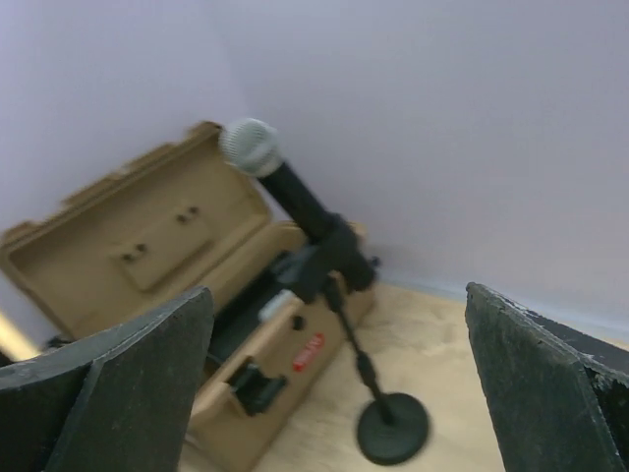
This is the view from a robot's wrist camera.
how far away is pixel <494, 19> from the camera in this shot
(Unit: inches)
18.8
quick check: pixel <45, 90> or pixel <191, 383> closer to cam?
pixel <191, 383>
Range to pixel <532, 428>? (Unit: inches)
3.5
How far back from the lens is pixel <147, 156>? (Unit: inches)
29.6
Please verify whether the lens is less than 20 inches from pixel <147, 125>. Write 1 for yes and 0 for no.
0
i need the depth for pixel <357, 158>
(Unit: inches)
30.5
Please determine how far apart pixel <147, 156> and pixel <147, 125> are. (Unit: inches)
3.5
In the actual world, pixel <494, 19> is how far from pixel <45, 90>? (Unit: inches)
26.4
